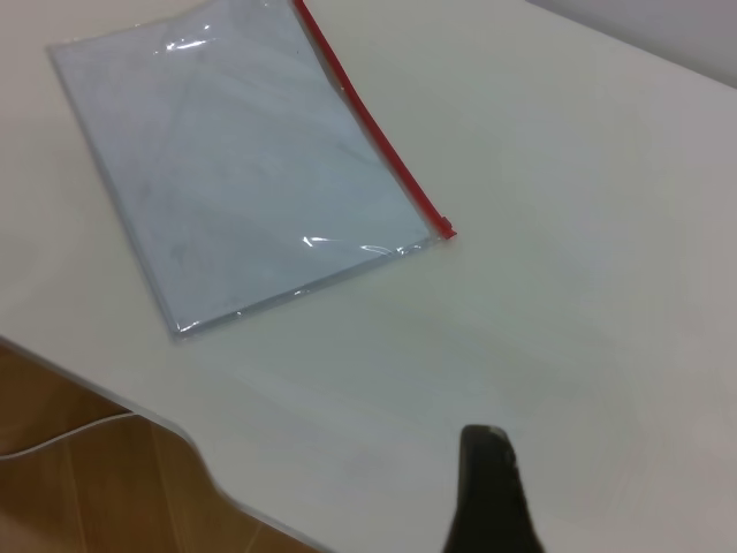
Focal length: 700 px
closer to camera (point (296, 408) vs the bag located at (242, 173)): Point (296, 408)
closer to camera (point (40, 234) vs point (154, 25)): Point (40, 234)
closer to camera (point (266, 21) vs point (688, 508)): Point (688, 508)
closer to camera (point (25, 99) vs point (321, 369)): Point (321, 369)
